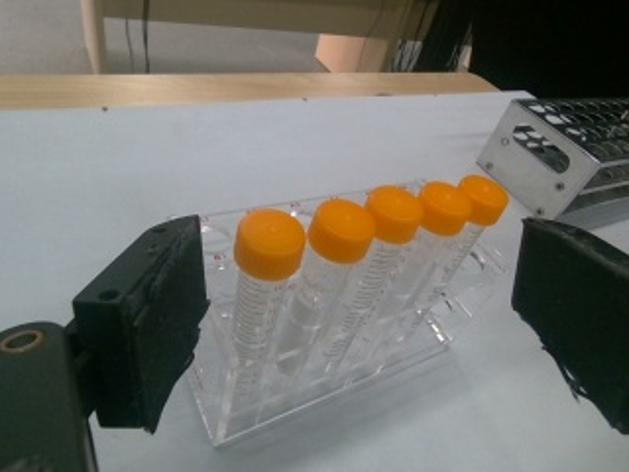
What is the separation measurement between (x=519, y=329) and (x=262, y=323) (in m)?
0.217

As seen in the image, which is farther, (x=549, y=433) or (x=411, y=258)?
(x=549, y=433)

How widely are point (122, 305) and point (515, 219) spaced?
1.283ft

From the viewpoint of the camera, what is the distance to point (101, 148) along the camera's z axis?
12.78 inches

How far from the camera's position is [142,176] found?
12.37 inches

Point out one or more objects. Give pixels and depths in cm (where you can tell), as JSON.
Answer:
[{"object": "capped tubes", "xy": [343, 231], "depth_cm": 13.5}, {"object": "clear rack", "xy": [234, 413]}]

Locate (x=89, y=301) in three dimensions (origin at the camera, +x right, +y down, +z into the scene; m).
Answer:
(-0.033, 0.010, 0.063)

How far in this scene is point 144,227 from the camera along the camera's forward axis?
0.279 meters

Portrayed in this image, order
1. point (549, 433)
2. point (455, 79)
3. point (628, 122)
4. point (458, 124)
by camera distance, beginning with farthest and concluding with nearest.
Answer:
point (455, 79), point (458, 124), point (628, 122), point (549, 433)

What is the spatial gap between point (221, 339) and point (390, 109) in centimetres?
40.4

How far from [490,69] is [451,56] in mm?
170

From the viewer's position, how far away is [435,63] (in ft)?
5.040

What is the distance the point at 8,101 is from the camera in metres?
0.373

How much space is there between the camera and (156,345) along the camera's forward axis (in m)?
0.072

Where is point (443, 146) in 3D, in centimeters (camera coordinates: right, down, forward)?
(13.8, -9.6, 45.7)

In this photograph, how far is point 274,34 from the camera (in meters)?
2.535

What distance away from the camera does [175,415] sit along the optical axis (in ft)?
0.655

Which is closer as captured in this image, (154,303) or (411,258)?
(154,303)
